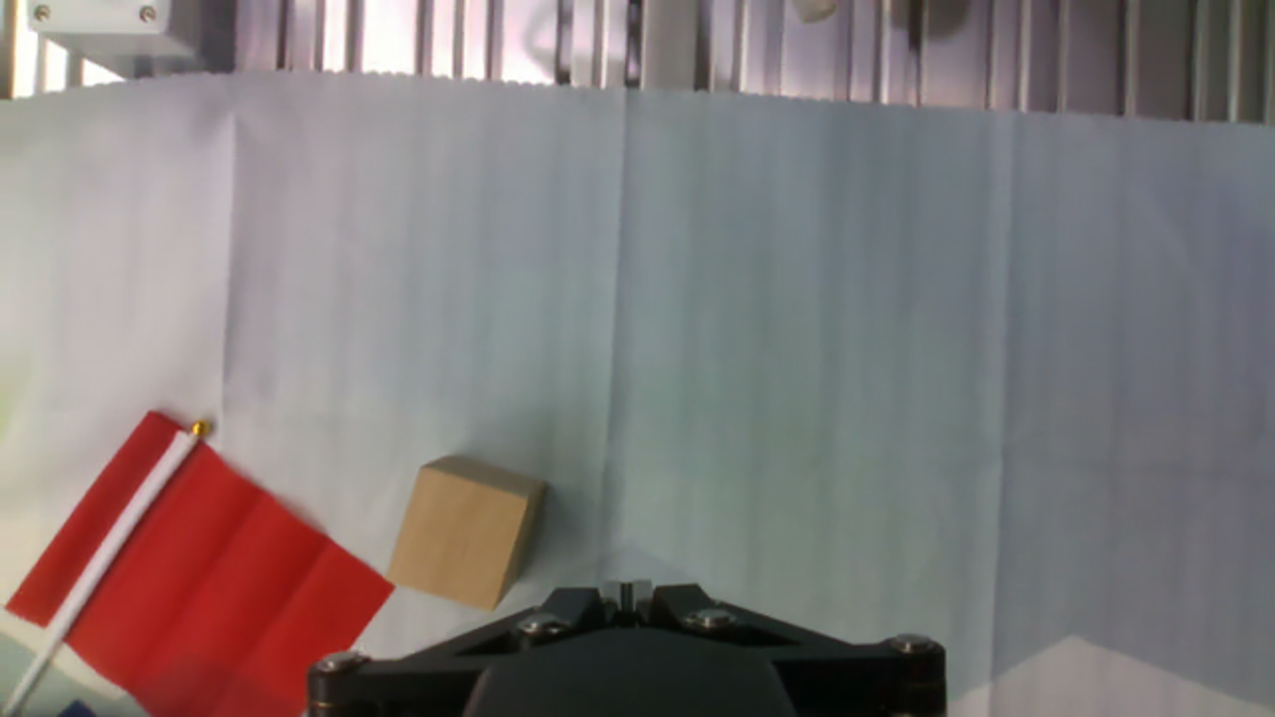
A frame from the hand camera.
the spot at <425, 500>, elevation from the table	57 millimetres
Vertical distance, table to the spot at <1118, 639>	0 millimetres
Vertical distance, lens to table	510 millimetres
